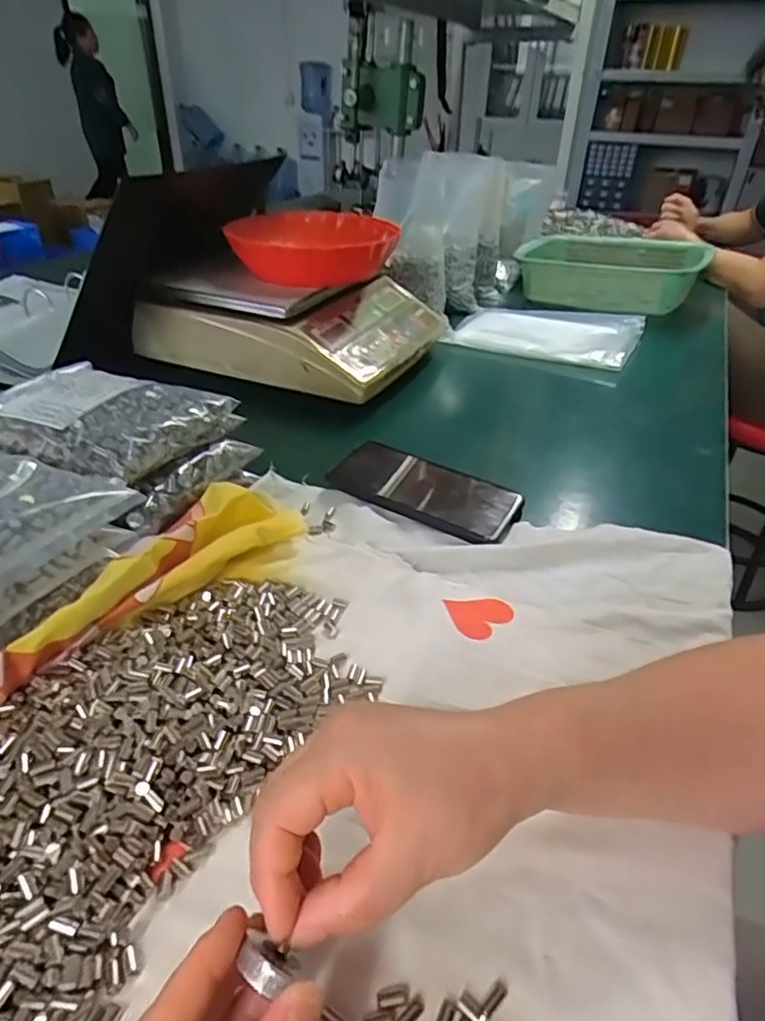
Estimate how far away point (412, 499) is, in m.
0.515
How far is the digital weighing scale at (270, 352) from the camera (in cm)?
78.9
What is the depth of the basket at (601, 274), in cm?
102.2
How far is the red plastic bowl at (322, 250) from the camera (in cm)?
74.7
